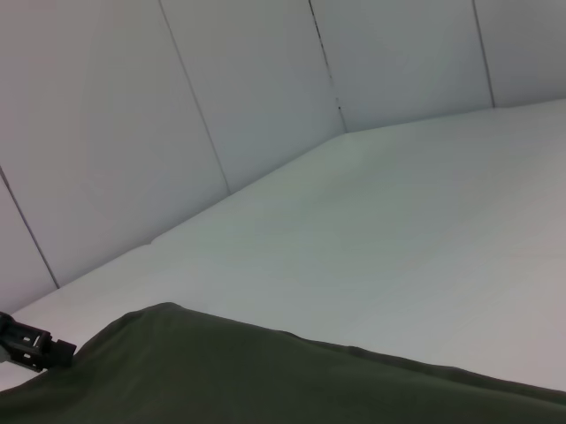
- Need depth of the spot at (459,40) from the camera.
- It's about 103.6 cm away.
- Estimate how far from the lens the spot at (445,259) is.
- About 52.7 cm.
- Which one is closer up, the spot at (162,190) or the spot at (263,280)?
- the spot at (263,280)
